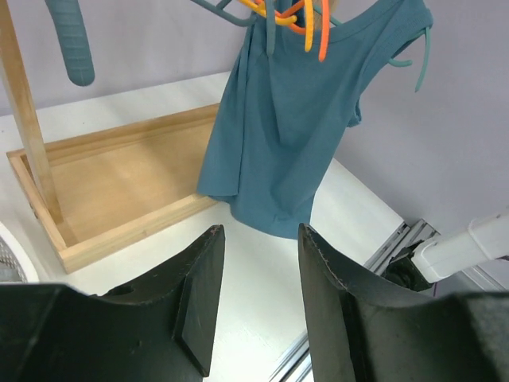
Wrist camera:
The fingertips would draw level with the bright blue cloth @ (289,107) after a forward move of 0.332m.
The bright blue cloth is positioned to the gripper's right.
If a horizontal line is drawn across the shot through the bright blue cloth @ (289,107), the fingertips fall below it.
